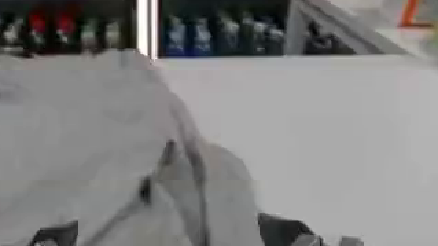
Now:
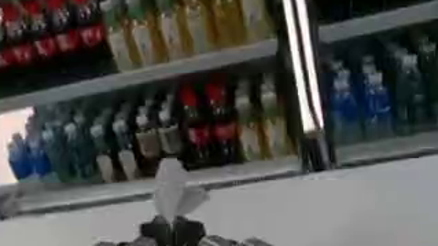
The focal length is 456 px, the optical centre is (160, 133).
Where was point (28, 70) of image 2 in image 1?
out of view
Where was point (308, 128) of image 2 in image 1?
hidden
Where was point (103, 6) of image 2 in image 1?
out of view
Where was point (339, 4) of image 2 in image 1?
out of view
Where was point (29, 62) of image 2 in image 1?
out of view
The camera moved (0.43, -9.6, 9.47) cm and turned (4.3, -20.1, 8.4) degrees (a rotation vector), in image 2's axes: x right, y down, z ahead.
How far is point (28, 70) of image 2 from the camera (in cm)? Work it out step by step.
Same point in image 1: out of view, so can't triangulate
Estimated depth ≈ 132.0 cm
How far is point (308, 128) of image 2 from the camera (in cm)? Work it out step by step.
Same point in image 1: hidden, so can't triangulate
Estimated depth ≈ 110.1 cm
